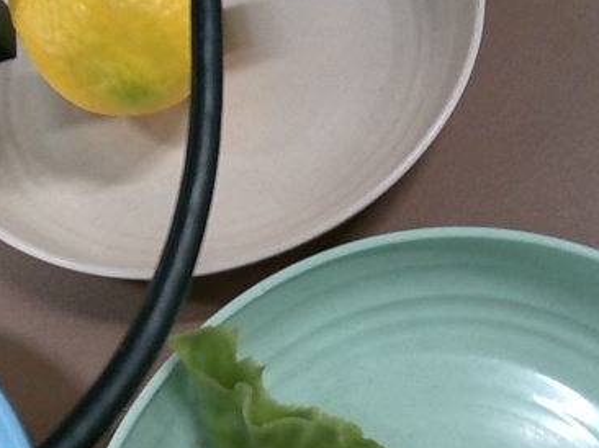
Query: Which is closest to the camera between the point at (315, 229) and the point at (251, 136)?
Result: the point at (315, 229)
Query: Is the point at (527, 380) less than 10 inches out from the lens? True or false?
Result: true
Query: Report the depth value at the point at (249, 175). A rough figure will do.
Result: 8 inches
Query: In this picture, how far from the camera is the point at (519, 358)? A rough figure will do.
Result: 7 inches
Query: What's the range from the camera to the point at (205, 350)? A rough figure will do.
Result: 6 inches
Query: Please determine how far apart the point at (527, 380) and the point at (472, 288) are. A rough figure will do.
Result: 1 inch
